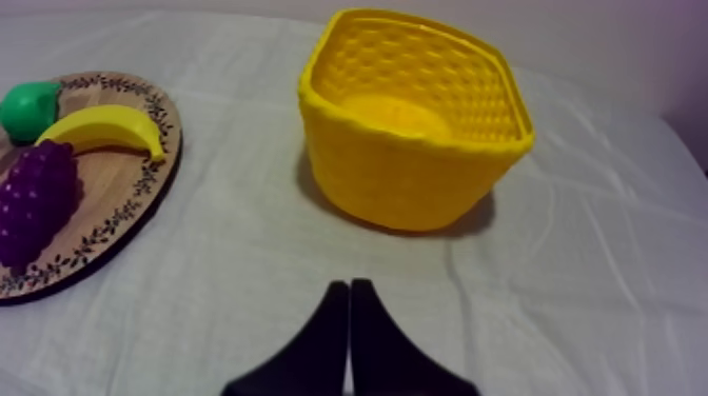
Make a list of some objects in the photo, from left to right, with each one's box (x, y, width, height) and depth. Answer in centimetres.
- round wooden plate: [0, 72, 182, 233], 30.1 cm
- purple grape bunch: [0, 140, 79, 131], 23.5 cm
- green toy fruit: [0, 82, 61, 62], 29.9 cm
- yellow banana: [36, 104, 128, 58], 31.0 cm
- yellow basket: [298, 9, 236, 222], 45.0 cm

